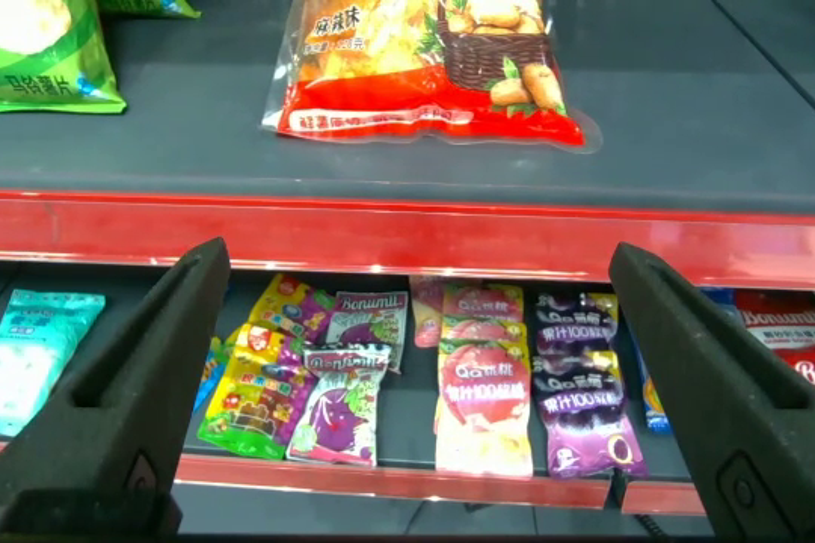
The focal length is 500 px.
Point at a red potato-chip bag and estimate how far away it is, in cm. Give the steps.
Position in the image: (402, 68)
Opposite edges: (279, 65), (559, 75)
Span in pixels = sqrt((559 - 279)^2 + (75 - 65)^2) = 280 px
Actual span: about 16.4 cm
Depth = focal length * actual span / span in pixels = 500 * 16.4 / 280 = 29.3 cm
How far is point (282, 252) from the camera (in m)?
0.271
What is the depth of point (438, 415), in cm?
60.9
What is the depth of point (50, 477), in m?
0.064
